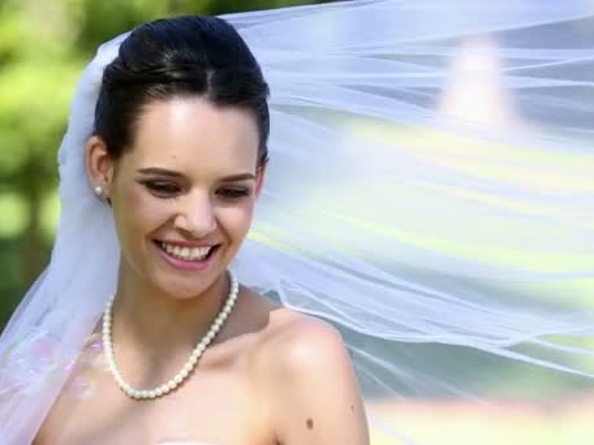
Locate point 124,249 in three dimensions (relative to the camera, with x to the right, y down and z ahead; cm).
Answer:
(-35, 5, 575)

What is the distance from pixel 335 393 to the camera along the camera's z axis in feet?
17.3

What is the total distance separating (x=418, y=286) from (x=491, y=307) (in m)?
0.20

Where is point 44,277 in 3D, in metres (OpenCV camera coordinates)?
(-0.62, 0.14, 6.88)

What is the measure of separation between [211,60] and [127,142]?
236 millimetres

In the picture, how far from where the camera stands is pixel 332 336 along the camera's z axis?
543 centimetres

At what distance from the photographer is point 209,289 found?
5.87m

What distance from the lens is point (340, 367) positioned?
210 inches

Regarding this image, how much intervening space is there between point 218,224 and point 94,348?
1.05m

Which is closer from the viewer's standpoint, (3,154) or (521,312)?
(521,312)

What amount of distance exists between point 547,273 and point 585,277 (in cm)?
10

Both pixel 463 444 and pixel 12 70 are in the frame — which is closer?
pixel 463 444

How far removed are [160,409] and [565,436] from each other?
1281 mm

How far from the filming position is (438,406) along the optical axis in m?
6.60

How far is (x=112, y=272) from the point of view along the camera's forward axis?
21.7 feet

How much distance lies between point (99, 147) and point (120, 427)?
1.91 feet

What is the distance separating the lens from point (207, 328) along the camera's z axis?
593 centimetres

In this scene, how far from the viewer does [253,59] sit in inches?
225

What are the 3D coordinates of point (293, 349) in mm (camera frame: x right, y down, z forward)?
(-6, 245, 5434)

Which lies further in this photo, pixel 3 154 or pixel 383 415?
pixel 3 154

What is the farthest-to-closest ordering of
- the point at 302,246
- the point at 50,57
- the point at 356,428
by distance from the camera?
the point at 50,57 > the point at 302,246 > the point at 356,428

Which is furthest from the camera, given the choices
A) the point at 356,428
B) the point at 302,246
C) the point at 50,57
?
the point at 50,57

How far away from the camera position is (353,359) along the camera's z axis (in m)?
6.66
